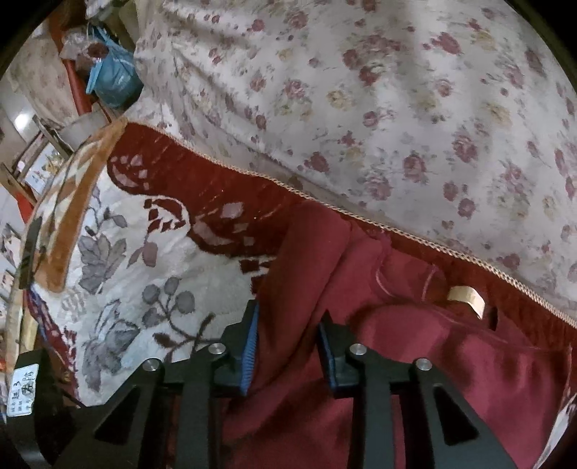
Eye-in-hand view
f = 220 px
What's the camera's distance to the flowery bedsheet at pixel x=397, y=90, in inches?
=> Roughly 5.9 in.
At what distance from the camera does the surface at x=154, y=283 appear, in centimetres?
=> Roughly 21.9 cm.
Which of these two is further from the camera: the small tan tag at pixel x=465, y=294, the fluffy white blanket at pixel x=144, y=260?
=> The fluffy white blanket.
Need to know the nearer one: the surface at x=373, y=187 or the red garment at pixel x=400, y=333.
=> The red garment at pixel x=400, y=333.
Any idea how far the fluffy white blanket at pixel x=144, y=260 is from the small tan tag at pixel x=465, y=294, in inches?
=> Roughly 15.2 in.
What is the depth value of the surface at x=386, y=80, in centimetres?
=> Roughly 15.1 cm.
